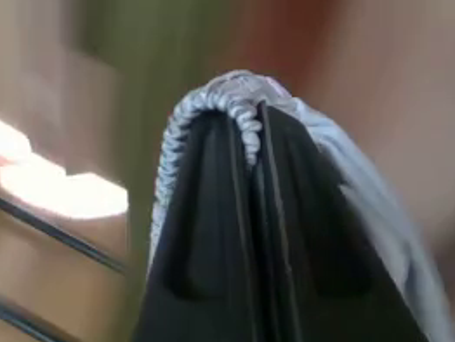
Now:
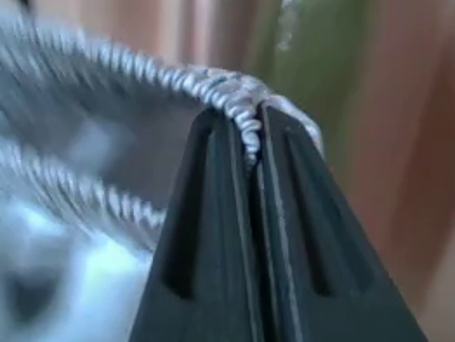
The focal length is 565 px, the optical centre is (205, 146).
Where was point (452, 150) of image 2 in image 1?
out of view
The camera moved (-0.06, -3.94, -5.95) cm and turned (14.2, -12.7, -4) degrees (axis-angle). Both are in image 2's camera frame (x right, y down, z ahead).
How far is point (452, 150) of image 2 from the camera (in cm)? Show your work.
Same point in image 1: out of view, so can't triangulate
Estimated depth ≈ 58.5 cm
